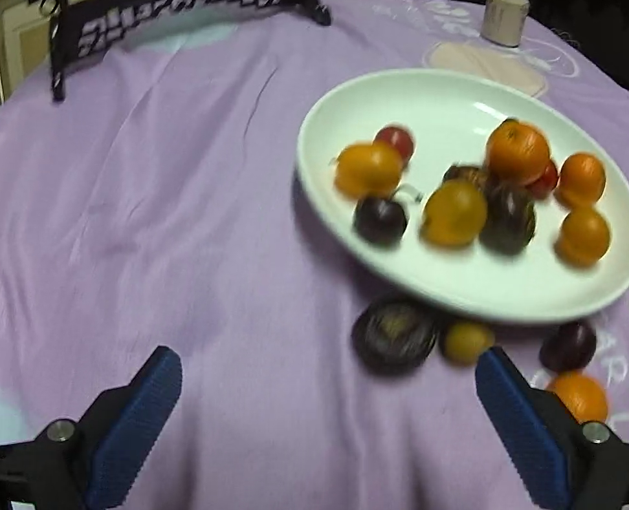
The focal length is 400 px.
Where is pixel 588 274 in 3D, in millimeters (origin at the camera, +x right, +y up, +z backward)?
(176, -14, -213)

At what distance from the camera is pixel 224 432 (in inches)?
6.50

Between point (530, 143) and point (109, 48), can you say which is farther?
point (109, 48)

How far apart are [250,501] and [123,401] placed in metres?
0.10

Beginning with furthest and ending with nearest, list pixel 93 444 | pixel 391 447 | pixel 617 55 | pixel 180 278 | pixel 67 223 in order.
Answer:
pixel 617 55
pixel 67 223
pixel 180 278
pixel 391 447
pixel 93 444

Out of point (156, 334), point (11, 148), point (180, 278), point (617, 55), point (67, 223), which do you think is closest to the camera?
point (156, 334)

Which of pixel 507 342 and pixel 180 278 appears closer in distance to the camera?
pixel 507 342

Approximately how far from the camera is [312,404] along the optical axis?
17.6 cm

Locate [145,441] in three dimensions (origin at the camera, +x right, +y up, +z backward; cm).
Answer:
(-4.3, -4.8, -8.8)

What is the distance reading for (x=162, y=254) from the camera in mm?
227

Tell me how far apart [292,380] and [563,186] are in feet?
0.76

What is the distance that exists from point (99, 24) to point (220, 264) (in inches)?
16.42

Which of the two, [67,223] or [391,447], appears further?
[67,223]

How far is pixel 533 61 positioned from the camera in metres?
0.44

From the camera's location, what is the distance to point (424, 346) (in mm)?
176

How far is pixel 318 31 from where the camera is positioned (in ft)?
1.57

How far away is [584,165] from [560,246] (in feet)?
0.23

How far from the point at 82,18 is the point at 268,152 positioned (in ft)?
1.17

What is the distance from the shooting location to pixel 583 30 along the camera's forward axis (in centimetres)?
98.4

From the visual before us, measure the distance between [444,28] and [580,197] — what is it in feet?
1.32

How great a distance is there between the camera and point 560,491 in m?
0.06

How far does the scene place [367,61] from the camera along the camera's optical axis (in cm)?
41.0

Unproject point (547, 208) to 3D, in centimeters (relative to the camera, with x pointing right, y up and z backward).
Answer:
(17.0, 3.3, -25.4)
